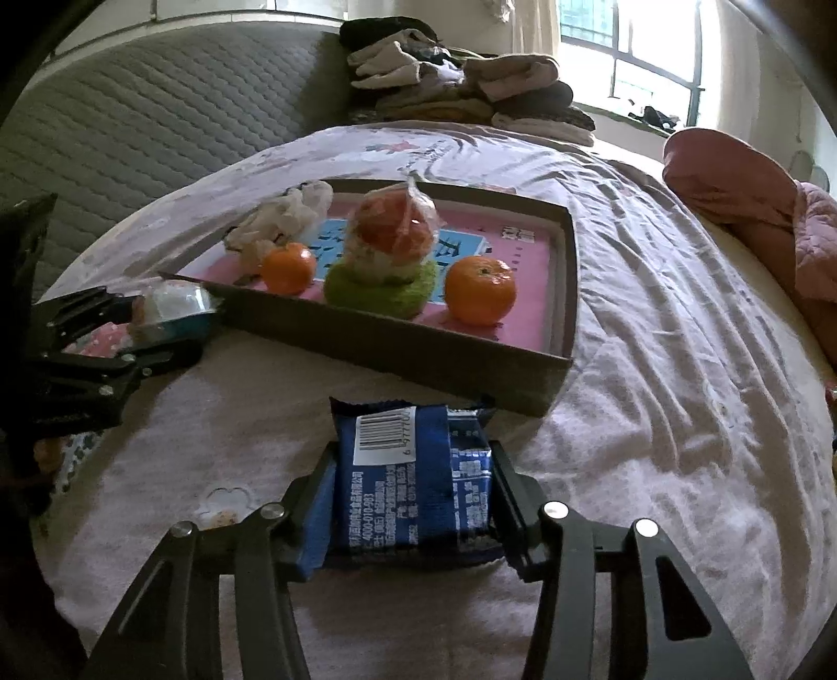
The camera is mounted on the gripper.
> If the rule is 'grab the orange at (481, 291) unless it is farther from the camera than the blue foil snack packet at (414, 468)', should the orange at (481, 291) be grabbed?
no
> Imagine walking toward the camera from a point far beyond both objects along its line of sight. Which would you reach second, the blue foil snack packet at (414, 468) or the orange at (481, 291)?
the blue foil snack packet
